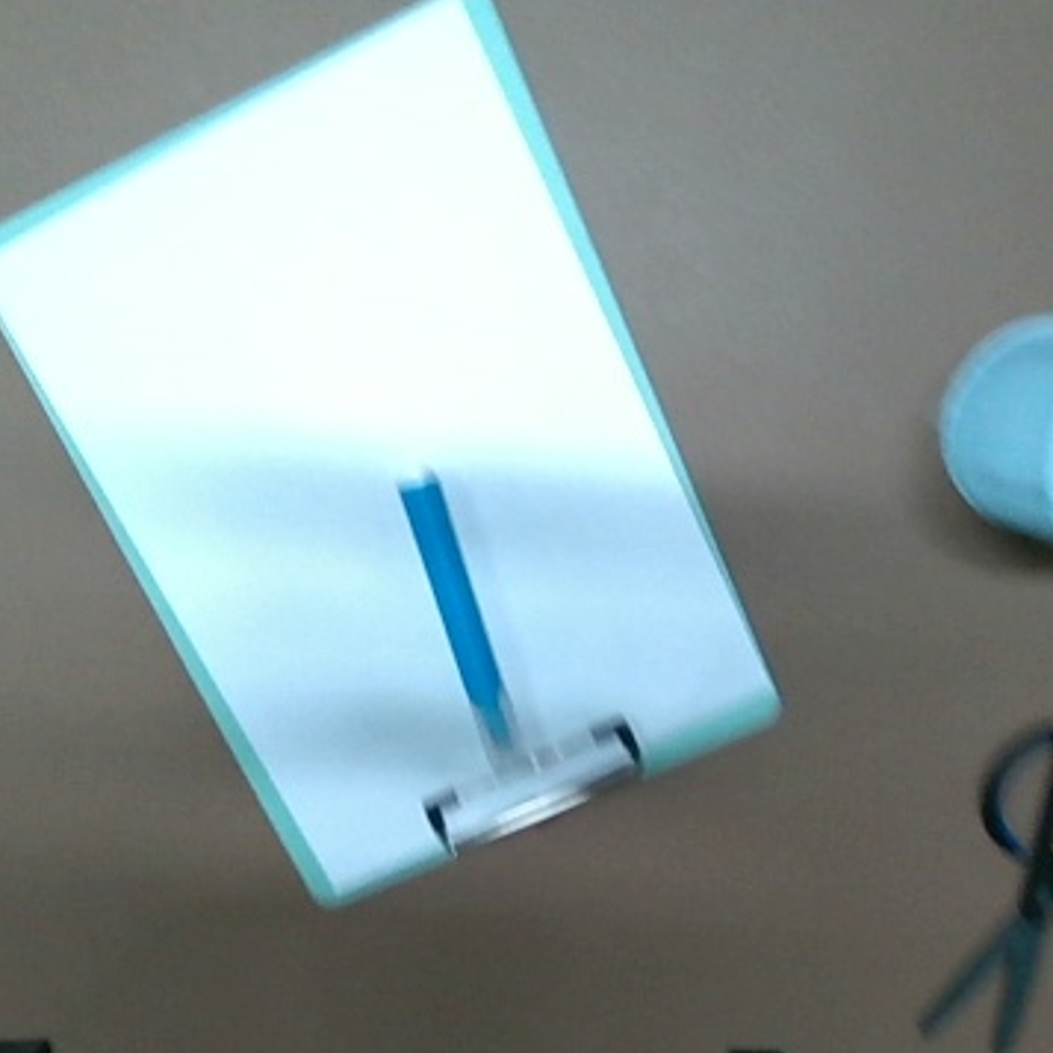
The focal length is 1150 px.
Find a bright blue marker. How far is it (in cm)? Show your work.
Pixel: (426, 508)
Endpoints: (418, 482), (503, 752)
Size in the image = √((503 - 418)² + (752 - 482)²) = 283 px
Real size ≈ 12.0 cm
Depth = focal length × real size / size in the image = 1150 × 12.0 / 283 = 48.8 cm
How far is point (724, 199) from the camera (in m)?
0.433
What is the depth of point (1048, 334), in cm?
42.0
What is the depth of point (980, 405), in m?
0.424
